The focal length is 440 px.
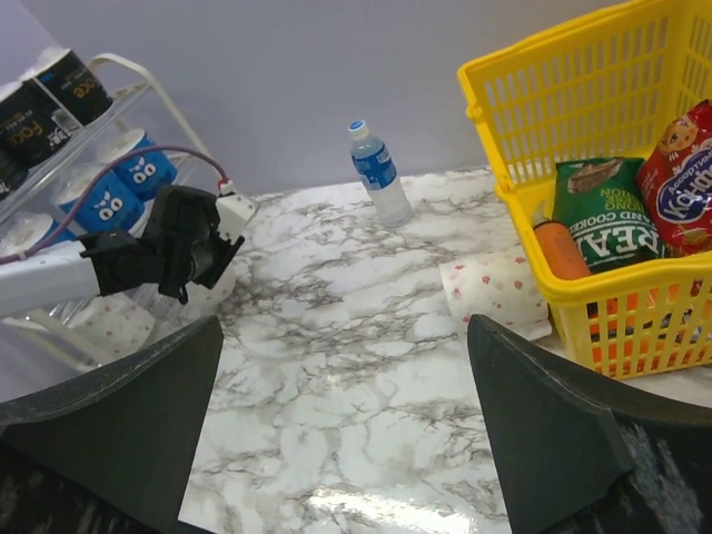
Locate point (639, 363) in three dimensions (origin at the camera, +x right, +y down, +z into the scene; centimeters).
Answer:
(30.3, 10.1, 46.7)

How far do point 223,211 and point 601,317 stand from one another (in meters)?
0.50

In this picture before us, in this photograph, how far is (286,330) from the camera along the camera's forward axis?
2.488 feet

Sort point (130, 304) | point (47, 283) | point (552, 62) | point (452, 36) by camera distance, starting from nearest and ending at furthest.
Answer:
point (47, 283)
point (552, 62)
point (452, 36)
point (130, 304)

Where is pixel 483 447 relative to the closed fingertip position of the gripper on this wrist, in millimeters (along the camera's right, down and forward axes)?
(153, 191, 365)

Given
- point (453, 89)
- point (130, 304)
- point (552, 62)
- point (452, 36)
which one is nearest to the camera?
point (552, 62)

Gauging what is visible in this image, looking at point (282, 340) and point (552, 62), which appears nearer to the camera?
point (552, 62)

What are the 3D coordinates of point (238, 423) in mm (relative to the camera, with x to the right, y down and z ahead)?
(-185, 236, 669)

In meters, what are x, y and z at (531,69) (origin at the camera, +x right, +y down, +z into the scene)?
(0.250, -0.291, 0.630)

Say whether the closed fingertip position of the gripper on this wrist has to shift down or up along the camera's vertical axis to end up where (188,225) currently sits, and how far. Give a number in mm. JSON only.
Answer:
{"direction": "up", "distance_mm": 76}

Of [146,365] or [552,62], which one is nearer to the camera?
[146,365]

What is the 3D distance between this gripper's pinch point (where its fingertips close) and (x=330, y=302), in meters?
0.62

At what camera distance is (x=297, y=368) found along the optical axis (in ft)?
2.28

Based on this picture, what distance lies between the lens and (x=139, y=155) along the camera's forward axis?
0.81 metres

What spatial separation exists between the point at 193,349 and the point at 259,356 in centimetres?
64.2

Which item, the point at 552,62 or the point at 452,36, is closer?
the point at 552,62

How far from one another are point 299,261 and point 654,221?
58.9 centimetres

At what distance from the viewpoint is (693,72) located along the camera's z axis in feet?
1.93

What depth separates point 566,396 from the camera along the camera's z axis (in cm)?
7.8

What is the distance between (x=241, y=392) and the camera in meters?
0.71

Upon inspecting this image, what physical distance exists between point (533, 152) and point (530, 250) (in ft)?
1.34

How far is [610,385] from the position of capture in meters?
0.08

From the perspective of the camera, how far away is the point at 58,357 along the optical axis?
842mm

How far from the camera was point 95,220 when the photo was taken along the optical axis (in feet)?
2.46

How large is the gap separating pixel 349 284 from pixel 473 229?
23.4 centimetres

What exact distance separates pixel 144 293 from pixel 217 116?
1.430 ft

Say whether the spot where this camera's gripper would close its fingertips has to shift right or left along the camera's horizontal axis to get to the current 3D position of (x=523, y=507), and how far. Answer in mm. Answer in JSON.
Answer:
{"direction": "right", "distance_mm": 44}
